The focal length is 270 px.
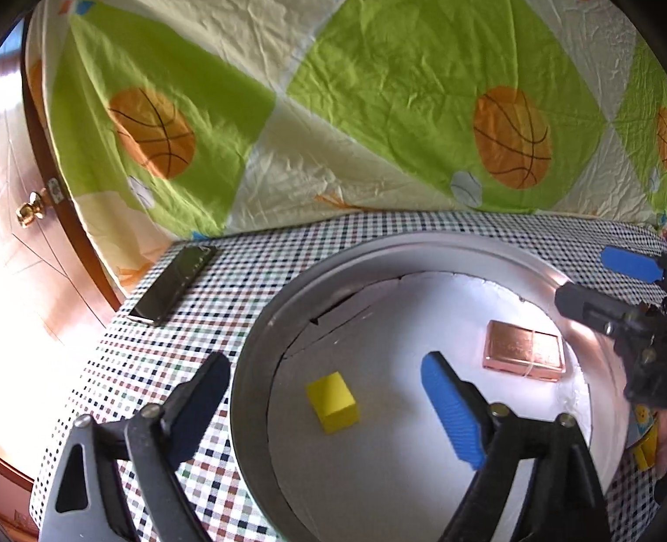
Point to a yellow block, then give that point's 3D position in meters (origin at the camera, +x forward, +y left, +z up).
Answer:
(333, 402), at (0.152, 0.000, -0.081)

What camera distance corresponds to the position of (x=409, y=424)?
0.159 m

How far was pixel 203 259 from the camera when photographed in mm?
357

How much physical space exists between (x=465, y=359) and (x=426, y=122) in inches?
11.00

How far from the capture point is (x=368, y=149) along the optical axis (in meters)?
0.332

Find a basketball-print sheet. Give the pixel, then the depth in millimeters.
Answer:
[375,114], 292 millimeters

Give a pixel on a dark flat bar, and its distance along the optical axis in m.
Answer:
(174, 285), 0.318 m

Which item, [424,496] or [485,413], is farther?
[424,496]

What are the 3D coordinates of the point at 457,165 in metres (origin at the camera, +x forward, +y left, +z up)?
(0.333, -0.177, 0.151)

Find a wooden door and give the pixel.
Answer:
(29, 255)

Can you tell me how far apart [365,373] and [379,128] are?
0.286 meters

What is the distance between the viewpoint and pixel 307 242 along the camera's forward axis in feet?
1.213

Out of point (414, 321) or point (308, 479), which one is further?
point (414, 321)

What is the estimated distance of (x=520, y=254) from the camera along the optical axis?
19.9 cm

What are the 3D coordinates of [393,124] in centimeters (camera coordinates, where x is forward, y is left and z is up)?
(29.9, -7.8, 18.7)

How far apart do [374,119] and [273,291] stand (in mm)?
245

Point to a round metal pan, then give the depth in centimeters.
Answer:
(262,333), 17.9 centimeters

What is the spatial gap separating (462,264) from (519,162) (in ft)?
0.741

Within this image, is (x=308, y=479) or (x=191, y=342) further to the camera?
(x=191, y=342)

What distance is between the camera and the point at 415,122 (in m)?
0.293

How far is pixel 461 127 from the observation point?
0.286m

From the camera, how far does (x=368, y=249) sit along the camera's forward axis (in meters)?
0.238

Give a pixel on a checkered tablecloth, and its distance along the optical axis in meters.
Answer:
(165, 359), 0.229 meters
